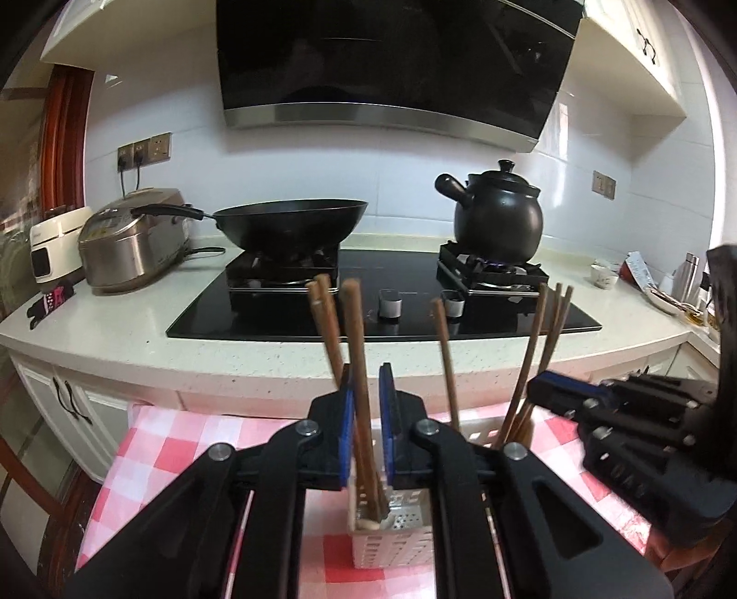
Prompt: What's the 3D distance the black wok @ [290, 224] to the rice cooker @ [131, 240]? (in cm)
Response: roughly 38.7 cm

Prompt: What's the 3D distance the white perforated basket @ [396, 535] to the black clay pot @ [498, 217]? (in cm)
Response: roughly 54.3 cm

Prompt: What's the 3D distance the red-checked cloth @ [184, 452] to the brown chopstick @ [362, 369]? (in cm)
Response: roughly 33.0 cm

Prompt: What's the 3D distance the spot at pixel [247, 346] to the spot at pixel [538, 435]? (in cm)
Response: roughly 43.5 cm

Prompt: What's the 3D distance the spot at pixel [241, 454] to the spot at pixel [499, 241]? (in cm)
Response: roughly 57.0 cm

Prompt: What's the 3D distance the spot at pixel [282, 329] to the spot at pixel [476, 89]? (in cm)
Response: roughly 72.5 cm

